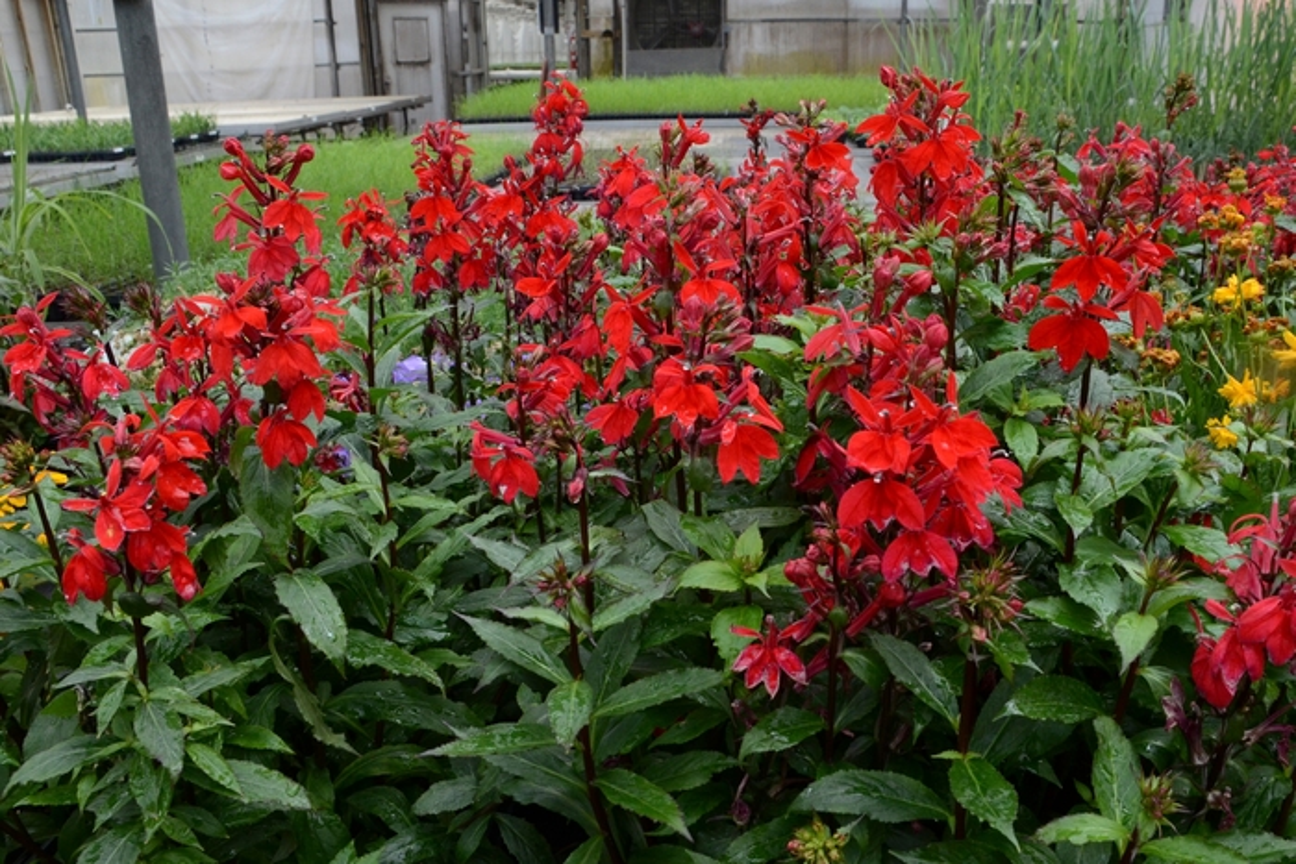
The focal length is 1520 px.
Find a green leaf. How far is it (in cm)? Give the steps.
Location: (872, 796)
Endpoints: (802, 792), (945, 805)
Span in pixels = √((945 − 802)² + (805 − 792)²) = 144 px
True span ≈ 10.0 cm
Distance = focal length × true span / span in pixels = 1520 × 10.0 / 144 = 105.6 cm
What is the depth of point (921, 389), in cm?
99.8
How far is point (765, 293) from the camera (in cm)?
144.8
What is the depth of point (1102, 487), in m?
1.154
